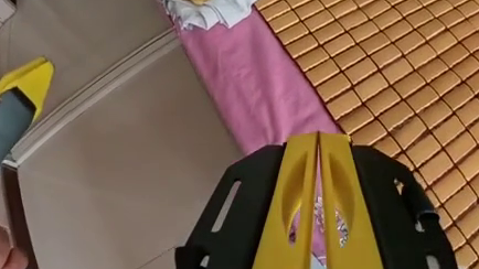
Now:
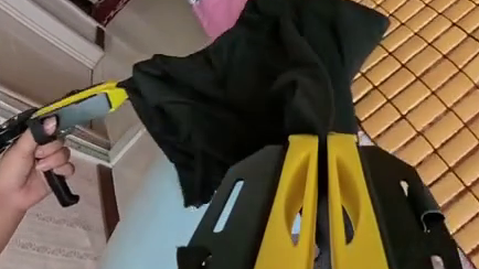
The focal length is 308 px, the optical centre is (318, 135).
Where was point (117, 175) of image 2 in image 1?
[24, 179]
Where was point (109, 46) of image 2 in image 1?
[22, 2]
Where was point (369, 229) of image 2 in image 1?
moved
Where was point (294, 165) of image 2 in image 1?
moved
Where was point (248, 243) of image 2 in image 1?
on the gripper
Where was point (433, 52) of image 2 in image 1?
out of view
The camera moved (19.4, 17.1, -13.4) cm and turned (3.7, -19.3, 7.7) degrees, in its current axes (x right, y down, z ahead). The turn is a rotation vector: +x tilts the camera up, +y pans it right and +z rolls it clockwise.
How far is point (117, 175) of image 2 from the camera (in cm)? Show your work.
Match in image 1: (24, 179)
Lens distortion: too large to triangulate
Depth ≈ 118.6 cm
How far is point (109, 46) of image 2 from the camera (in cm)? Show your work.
Match in image 1: (22, 2)
Lens distortion: too large to triangulate
Depth ≈ 176.8 cm
